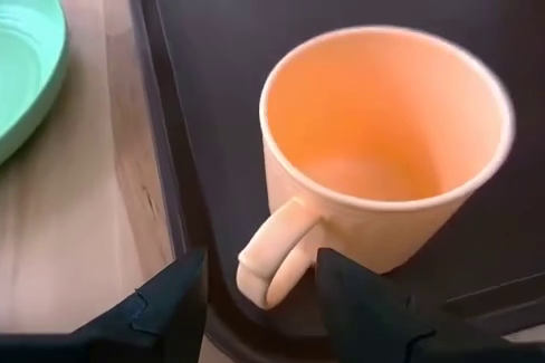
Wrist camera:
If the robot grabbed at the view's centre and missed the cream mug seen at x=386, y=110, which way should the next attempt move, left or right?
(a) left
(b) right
(b)
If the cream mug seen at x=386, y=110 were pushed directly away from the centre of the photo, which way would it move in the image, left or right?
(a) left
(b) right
(b)
